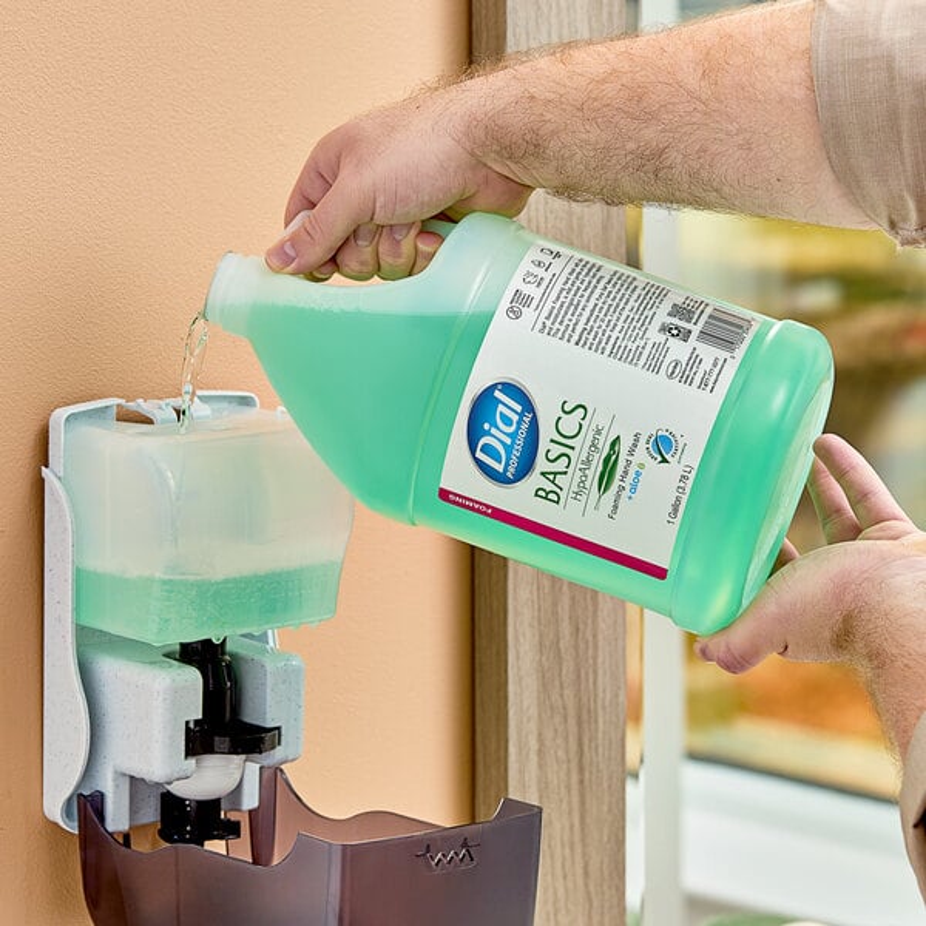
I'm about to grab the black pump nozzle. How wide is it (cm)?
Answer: 4.5
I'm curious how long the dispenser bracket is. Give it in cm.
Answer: 21.5
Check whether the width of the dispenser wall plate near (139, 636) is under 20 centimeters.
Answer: Yep
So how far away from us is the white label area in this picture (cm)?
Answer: 103.4
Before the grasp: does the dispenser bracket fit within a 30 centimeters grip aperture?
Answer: Yep
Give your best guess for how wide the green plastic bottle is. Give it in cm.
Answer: 14.8
